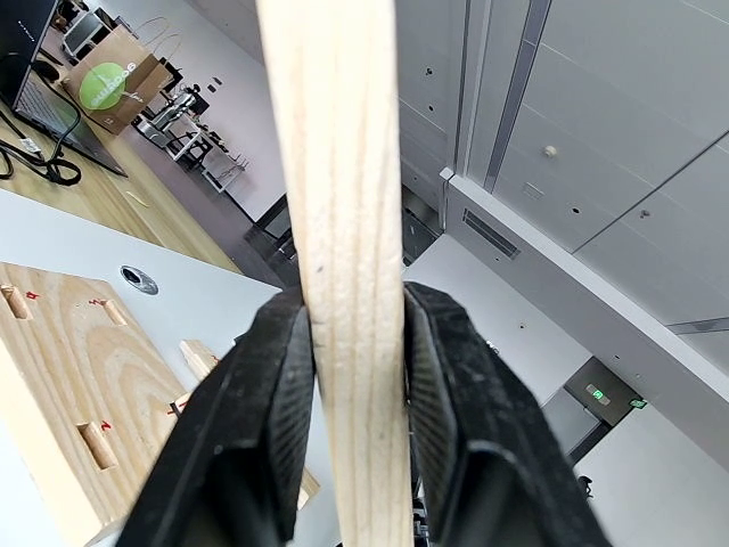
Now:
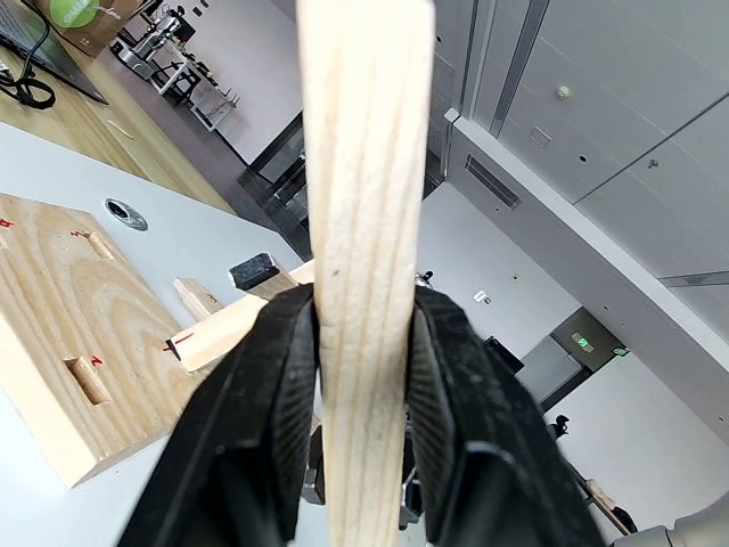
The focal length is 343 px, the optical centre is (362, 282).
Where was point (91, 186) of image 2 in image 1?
[109, 255]
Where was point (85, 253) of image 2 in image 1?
[101, 320]
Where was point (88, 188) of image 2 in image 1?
[104, 256]
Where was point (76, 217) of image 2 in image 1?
[95, 286]
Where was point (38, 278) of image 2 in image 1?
[58, 347]
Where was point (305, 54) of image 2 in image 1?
moved
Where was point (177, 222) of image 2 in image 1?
[186, 285]
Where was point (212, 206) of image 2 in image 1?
[218, 267]
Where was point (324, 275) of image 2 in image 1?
moved
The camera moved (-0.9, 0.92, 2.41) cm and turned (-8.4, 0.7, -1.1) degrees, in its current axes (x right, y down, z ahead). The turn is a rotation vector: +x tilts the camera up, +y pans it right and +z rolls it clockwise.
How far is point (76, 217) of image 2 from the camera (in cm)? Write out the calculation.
Same point in image 1: (95, 286)
Lens distortion: small
Without the rotation = (95, 286) rotated by (8.4, -0.7, 1.1) degrees = (86, 230)
Shift in y = 230 - 217 = 13 px
Pixels from centre = 230 - 282 = -52 px
Depth = (focal length * move down - pixels from centre * move ahead) / shift = (343 * 0.92 - (-52) * 2.41) / 13 = (315.56 - (-125.32)) / 13 = 440.88 / 13 = 33.9 cm
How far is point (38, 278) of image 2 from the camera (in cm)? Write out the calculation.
Same point in image 1: (58, 347)
Lens distortion: small
Without the rotation = (58, 347) rotated by (8.4, -0.7, 1.1) degrees = (55, 291)
Shift in x = 55 - 38 = 17 px
Pixels from centre = 55 - 362 = -307 px
Depth = (focal length * move right - pixels from centre * move ahead) / shift = (343 * (-0.9) - (-307) * 2.41) / 17 = (-308.7 - (-739.87)) / 17 = 431.17 / 17 = 25.4 cm
